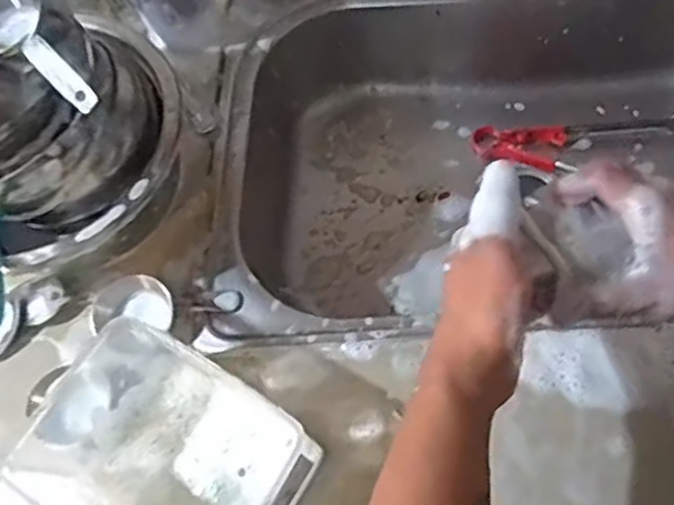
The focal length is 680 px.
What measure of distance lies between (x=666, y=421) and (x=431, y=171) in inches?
15.65

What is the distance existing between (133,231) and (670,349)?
45.8 cm

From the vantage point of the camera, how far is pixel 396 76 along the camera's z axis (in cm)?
83.1

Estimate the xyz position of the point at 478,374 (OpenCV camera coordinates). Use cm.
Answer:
(7.5, 6.4, 35.0)

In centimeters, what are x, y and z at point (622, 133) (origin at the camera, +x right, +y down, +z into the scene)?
(33.4, -13.8, 74.7)

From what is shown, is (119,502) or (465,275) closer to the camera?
(465,275)

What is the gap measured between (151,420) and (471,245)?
1.033 ft

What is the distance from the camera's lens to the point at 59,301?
2.043 feet

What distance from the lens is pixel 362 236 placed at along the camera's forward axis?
76.3 centimetres

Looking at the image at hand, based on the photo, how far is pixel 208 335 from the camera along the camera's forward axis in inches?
23.15

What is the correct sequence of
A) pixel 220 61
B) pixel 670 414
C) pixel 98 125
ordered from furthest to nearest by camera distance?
pixel 220 61, pixel 98 125, pixel 670 414

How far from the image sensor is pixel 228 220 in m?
0.650

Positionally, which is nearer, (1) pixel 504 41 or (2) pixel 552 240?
(2) pixel 552 240

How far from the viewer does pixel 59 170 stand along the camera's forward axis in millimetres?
541

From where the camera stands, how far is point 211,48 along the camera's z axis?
707 millimetres

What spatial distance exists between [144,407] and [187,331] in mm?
66

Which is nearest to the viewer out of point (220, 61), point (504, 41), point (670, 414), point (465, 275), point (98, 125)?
point (465, 275)

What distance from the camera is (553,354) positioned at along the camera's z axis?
1.718 feet

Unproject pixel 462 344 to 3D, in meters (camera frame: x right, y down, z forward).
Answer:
(0.067, 0.048, 0.352)

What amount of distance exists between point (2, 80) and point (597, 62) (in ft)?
2.000

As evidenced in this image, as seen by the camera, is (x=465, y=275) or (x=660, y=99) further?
(x=660, y=99)

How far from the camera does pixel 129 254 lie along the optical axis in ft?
2.042

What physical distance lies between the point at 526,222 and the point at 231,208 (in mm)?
341
